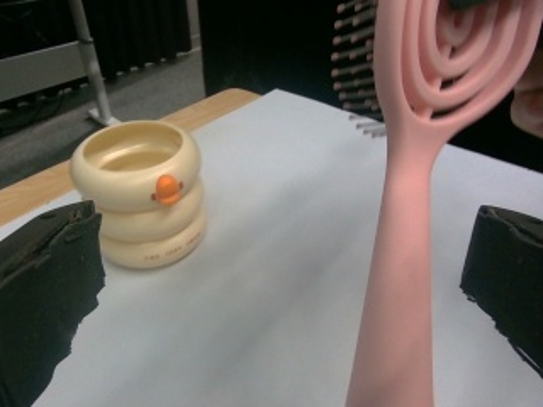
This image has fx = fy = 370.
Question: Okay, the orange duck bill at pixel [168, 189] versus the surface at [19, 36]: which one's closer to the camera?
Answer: I'd say the orange duck bill at pixel [168, 189].

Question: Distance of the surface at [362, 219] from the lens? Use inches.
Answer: That's 14.8 inches.

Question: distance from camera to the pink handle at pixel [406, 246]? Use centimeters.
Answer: Approximately 13.0 centimeters.

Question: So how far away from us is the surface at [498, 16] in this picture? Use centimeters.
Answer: Estimated at 12.4 centimeters.

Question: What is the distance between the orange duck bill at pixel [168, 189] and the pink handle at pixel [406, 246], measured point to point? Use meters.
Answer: Looks like 0.182 meters.

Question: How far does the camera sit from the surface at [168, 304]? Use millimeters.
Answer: About 288 millimeters from the camera.

